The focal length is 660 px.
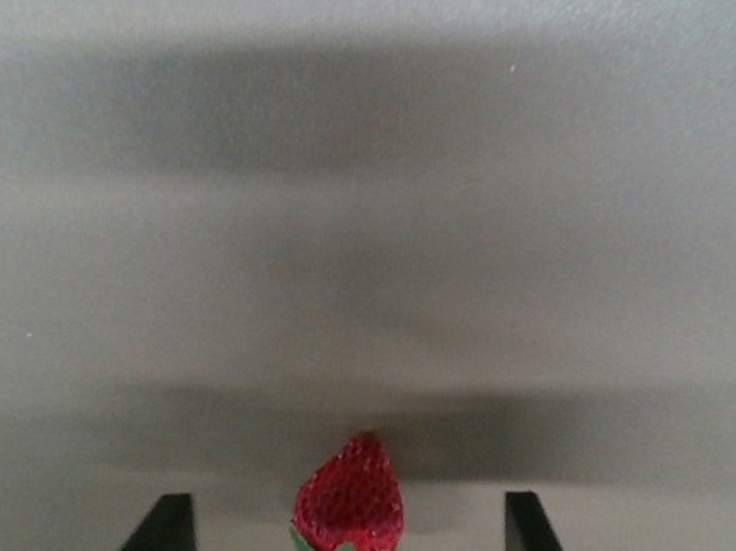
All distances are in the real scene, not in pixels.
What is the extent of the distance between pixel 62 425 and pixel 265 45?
131 millimetres

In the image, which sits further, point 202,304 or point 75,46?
point 202,304

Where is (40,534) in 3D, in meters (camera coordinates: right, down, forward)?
(-0.108, 0.086, 0.222)

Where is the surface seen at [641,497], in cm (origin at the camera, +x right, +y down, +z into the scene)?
(7.7, 6.3, 18.3)

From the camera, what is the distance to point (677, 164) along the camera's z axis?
0.490 ft

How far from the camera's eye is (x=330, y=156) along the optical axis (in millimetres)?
161

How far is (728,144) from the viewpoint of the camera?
146 millimetres

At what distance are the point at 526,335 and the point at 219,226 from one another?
85mm

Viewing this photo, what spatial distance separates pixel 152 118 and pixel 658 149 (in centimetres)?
12.1

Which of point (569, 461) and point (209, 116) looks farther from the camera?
point (569, 461)

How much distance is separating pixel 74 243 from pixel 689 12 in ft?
0.528

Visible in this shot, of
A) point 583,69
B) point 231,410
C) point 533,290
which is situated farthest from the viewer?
point 231,410

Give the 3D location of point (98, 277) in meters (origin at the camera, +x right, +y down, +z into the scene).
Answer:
(-0.074, 0.000, 0.183)

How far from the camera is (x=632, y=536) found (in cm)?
18.9

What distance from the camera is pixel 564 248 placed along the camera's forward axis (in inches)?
6.33

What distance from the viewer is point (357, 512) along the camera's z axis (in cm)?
17.4

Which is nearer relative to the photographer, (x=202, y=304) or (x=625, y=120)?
(x=625, y=120)

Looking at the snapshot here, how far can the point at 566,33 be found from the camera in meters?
0.143

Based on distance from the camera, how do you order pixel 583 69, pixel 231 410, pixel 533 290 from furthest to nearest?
pixel 231 410 > pixel 533 290 > pixel 583 69

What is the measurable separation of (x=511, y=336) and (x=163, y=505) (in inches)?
3.65

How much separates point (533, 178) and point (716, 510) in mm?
110

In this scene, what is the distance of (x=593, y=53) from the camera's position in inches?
5.65

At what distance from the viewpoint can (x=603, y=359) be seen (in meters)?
0.170
